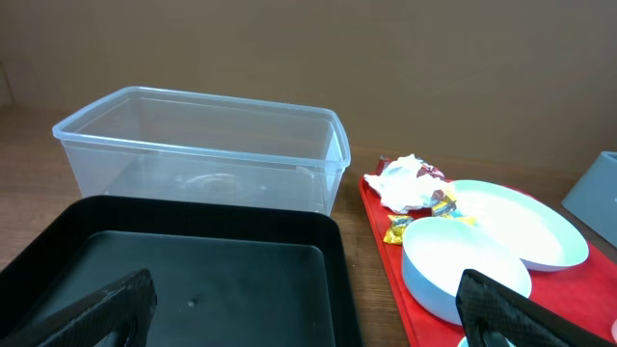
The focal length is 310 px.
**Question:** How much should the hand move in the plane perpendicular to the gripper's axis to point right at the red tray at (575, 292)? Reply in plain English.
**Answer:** The alignment correction needed for the red tray at (575, 292) in the end effector's frame is 30.0 cm right and 20.0 cm down.

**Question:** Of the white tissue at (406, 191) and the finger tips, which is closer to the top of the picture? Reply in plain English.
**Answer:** The white tissue at (406, 191) is closer to the top edge than the finger tips.

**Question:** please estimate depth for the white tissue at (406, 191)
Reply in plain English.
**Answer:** In camera coordinates, the white tissue at (406, 191) has a depth of 42.2 cm.

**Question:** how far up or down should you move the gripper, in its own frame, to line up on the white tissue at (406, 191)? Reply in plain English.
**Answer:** In the gripper frame, the vertical correction needed to align with the white tissue at (406, 191) is 13.4 cm down.

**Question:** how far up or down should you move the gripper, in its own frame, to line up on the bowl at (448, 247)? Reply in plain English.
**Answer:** For the arm to point straight at the bowl at (448, 247), its up/down shift in the gripper's own frame is 15.4 cm down.

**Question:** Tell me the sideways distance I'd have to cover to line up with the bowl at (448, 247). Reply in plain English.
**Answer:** The left/right gap between the gripper fingers and the bowl at (448, 247) measures 15.6 cm right.

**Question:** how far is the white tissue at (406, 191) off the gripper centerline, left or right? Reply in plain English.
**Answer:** The arm's lateral step to align the jaws with the white tissue at (406, 191) is 13.1 cm right.

